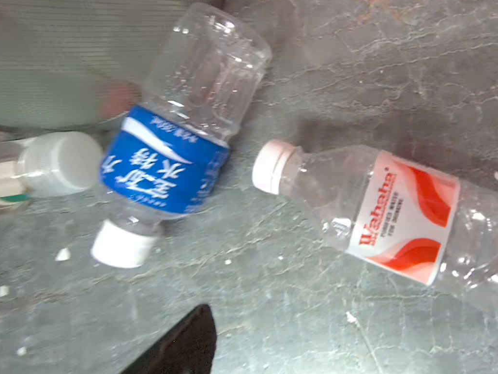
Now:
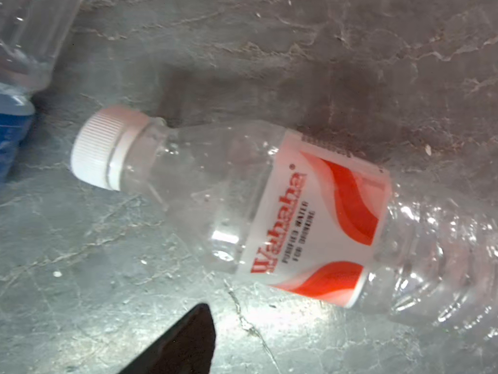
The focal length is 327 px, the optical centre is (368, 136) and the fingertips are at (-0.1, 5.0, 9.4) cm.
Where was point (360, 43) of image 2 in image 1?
[434, 94]
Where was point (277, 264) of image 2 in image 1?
[377, 238]
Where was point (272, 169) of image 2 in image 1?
[372, 171]
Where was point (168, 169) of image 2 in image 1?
[305, 178]
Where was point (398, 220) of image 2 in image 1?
[467, 214]
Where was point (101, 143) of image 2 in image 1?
[269, 162]
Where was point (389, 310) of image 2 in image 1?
[464, 287]
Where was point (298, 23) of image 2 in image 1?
[388, 85]
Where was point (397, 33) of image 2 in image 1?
[463, 85]
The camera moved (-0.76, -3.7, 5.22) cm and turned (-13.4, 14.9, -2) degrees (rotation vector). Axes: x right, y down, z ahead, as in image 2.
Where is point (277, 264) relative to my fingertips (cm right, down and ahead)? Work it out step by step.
Same point in image 1: (377, 238)
Lens distortion: small
With the camera's turn undone = (377, 238) rotated by (13.4, -14.9, 2) degrees = (289, 158)
Disparity in y = 158 - 264 = -106 px
Pixels from centre = 158 - 136 = 22 px
Depth = (focal length * move down - pixels from centre * move ahead) / disparity = (327 * (-3.7) - 22 * 5.22) / (-106) = (-1209.9 - 114.84) / (-106) = -1324.74 / (-106) = 12.5 cm
Right of the camera: about -3.5 cm
Down from the camera: about 4.6 cm
From the fingertips = (right, down, depth) - fingertips = (-3.5, 4.6, 12.5) - (-0.1, 5.0, 9.4) = (-3.4, -0.4, 3.1) cm
Between the fingers? no
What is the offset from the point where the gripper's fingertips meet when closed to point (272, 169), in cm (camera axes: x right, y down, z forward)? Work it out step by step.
Same point in image 1: (372, 171)
Lens distortion: small
With the camera's turn undone = (372, 171) rotated by (13.4, -14.9, 2) degrees = (285, 92)
Disparity in y = 92 - 169 = -77 px
Pixels from centre = 92 - 136 = -44 px
Depth = (focal length * move down - pixels from centre * move ahead) / disparity = (327 * (-3.7) - (-44) * 5.22) / (-77) = (-1209.9 - (-229.68)) / (-77) = -980.22 / (-77) = 12.7 cm
Right of the camera = (x - centre x) * depth / focal length = (272 - 368) * 12.7 / 327 = -3.7 cm
Down from the camera = (y - centre y) * depth / focal length = (169 - 136) * 12.7 / 327 = 1.3 cm
From the fingertips = (right, down, depth) - fingertips = (-3.7, 1.3, 12.7) - (-0.1, 5.0, 9.4) = (-3.6, -3.7, 3.3) cm
Between the fingers? no
